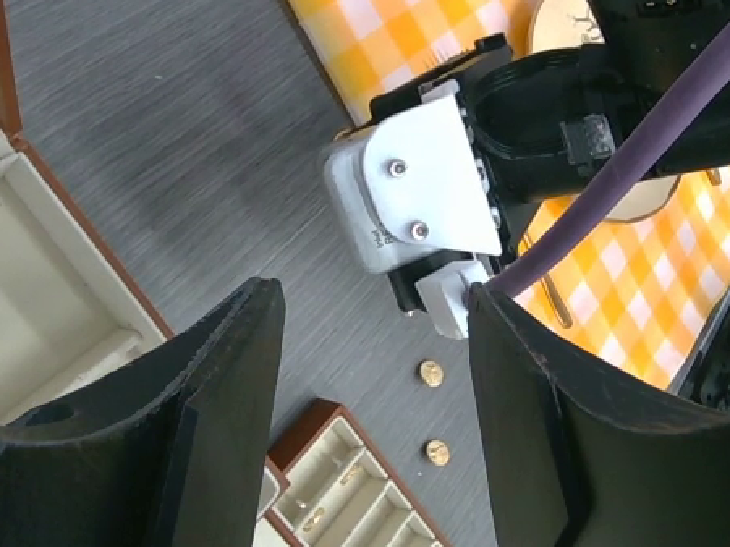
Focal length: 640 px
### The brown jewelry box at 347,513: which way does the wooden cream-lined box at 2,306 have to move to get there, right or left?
right

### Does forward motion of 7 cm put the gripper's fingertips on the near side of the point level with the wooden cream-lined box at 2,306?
Nope

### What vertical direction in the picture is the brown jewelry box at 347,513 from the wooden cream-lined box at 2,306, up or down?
down

